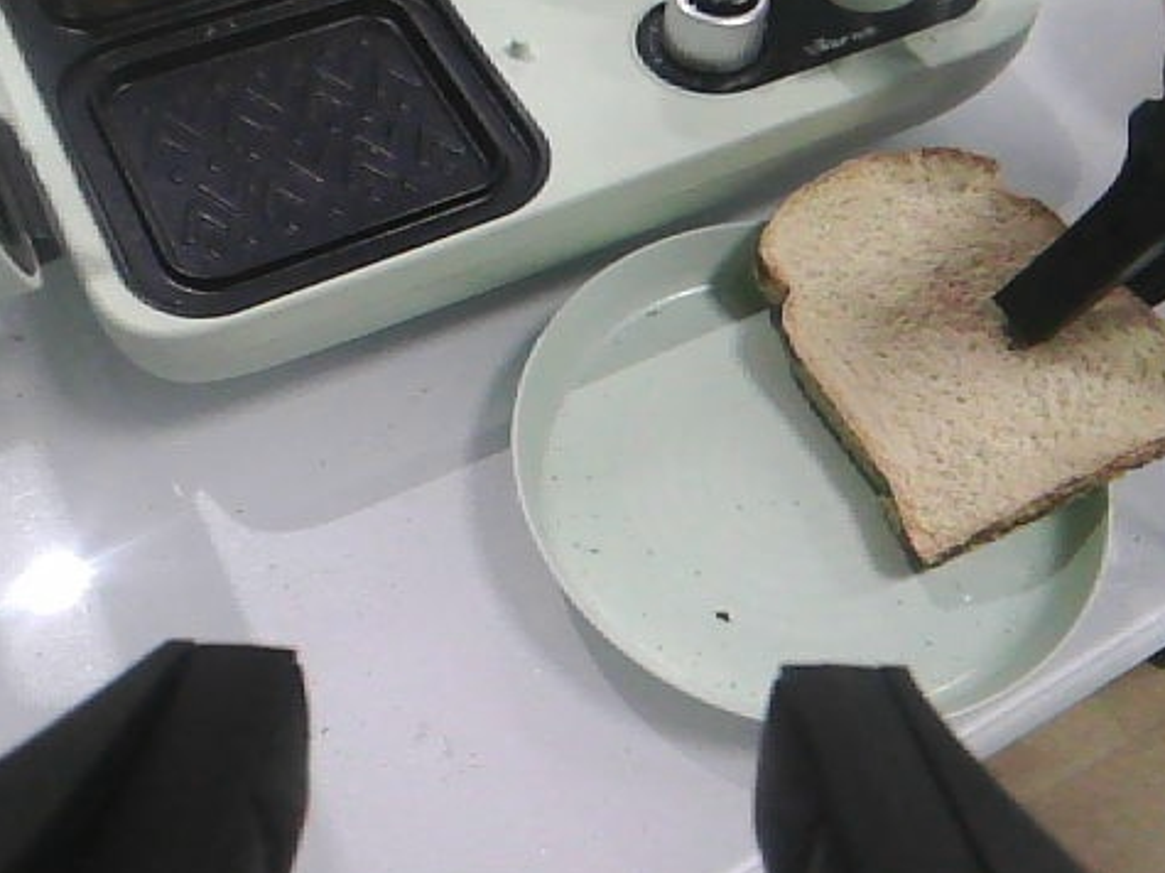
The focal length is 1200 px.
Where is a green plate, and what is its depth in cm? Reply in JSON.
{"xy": [705, 521], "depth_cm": 38.3}
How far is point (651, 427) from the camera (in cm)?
40.0
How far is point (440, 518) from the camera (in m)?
0.383
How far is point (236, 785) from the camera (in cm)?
9.2
